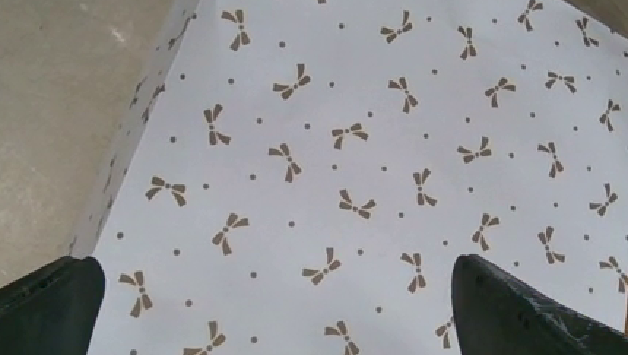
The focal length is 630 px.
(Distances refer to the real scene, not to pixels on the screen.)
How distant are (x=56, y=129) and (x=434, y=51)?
0.633 ft

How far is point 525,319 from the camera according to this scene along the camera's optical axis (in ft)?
0.338

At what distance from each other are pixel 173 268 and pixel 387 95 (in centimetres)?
12.7

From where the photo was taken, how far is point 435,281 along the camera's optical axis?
284 millimetres

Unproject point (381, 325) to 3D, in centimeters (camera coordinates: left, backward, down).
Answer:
(-2.9, -27.2, 6.3)

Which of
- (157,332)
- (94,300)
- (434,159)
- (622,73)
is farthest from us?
(622,73)

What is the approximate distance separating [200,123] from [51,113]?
3.85 inches

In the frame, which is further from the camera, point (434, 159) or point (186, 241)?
point (434, 159)

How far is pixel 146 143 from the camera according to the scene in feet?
0.835

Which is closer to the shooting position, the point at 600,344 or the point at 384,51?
the point at 600,344

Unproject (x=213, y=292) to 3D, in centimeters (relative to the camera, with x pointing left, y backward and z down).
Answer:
(4.1, -25.7, 4.7)

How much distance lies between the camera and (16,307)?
106mm

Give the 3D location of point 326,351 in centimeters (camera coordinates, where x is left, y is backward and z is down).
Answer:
(-0.5, -26.3, 7.2)

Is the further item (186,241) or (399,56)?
(399,56)

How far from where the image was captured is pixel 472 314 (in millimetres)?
133

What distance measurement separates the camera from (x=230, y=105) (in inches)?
10.70

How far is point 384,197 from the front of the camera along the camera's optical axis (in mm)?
288

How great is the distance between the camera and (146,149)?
0.254 m

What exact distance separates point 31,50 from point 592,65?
0.291 meters

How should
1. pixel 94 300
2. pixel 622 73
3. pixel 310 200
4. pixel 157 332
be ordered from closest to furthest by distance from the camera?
pixel 94 300 < pixel 157 332 < pixel 310 200 < pixel 622 73

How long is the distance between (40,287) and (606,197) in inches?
11.07

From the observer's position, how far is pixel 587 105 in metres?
0.326

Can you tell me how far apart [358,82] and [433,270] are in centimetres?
9.3
